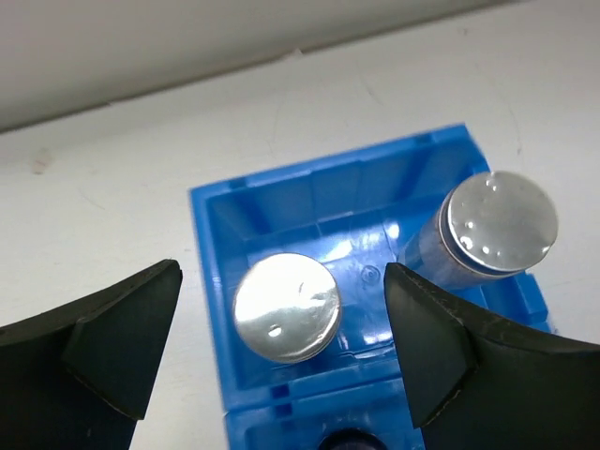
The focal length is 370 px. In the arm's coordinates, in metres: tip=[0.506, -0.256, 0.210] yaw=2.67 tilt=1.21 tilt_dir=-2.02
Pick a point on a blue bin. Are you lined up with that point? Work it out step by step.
Blue bin: at (344, 210)
Going straight down, the gripper lands at: (288, 289)
Gap right in the image ≈ 0.043 m
Gap up in the image ≈ 0.095 m
Image right, in the arm's axes = (cos(yaw), sin(yaw)) = (cos(2.67), sin(2.67)) = (-0.891, 0.454)
Image up, in the arm's axes = (-sin(yaw), cos(yaw)) = (-0.454, -0.891)
Move = gap right × image right + gap up × image up = 0.043 × (-0.891, 0.454) + 0.095 × (-0.454, -0.891) = (-0.081, -0.065) m
Target = tip + move = (0.506, -0.256) + (-0.081, -0.065) = (0.425, -0.321) m
Distance to move = √((-0.081)² + (-0.065)²) = 0.104 m
Lined up (within 0.02 m)? 0.104 ≥ 0.02, so no
